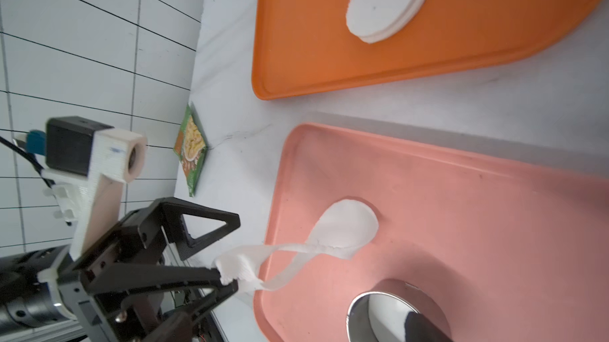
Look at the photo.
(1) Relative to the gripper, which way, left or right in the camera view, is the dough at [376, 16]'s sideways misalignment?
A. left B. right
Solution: B
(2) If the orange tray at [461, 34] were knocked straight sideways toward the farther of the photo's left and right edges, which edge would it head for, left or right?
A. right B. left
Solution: B
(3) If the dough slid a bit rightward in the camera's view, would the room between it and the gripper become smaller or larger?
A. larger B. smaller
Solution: A
